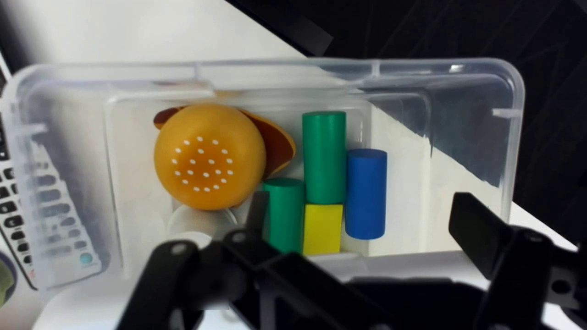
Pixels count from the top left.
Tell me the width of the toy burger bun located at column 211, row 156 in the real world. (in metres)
0.067 metres

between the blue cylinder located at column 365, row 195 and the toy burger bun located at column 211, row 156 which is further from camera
The blue cylinder

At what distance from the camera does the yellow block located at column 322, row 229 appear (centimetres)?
24.1 centimetres

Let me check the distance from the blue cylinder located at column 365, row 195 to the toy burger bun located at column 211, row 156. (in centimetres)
10.7 centimetres

